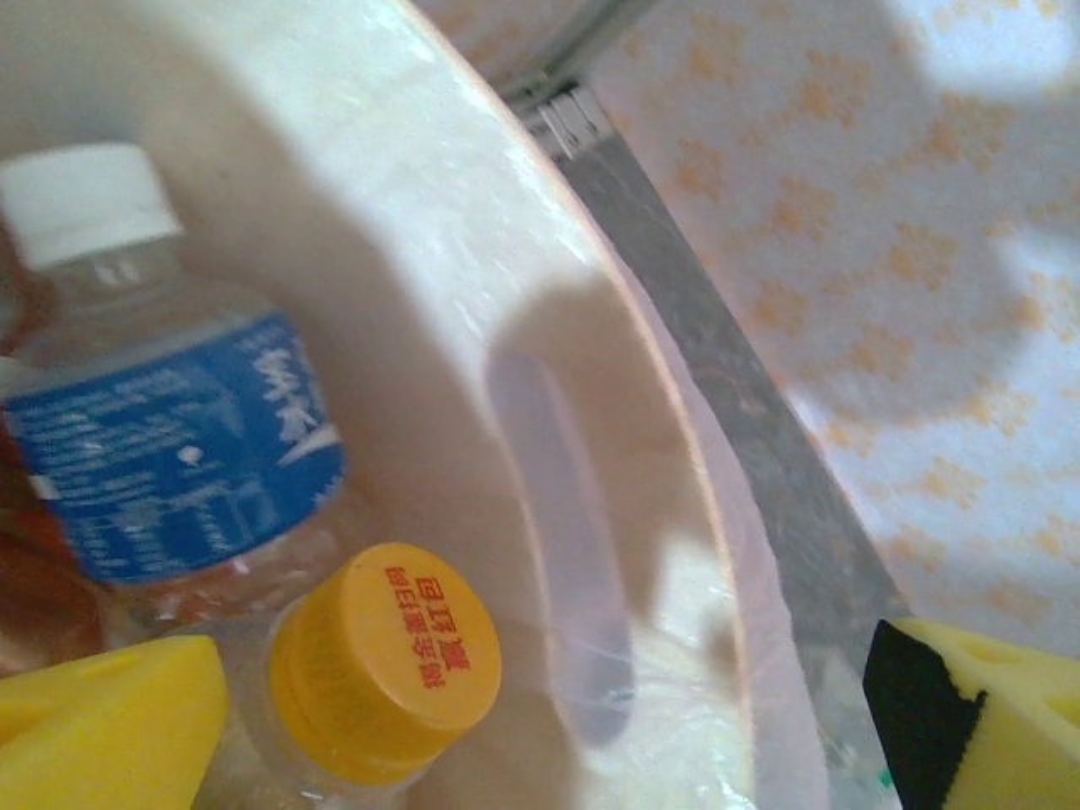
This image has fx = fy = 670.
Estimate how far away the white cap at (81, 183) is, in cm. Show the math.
Physical size ≈ 2.2 cm
Endpoints: (72, 147), (99, 251)
Apparent size = √((99 − 72)² + (251 − 147)²) = 107 px
Depth = focal length × physical size / apparent size = 670 × 2.2 / 107 = 13.8 cm
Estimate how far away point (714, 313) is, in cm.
60.8
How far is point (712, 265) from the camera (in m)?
0.612
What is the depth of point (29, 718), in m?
0.072
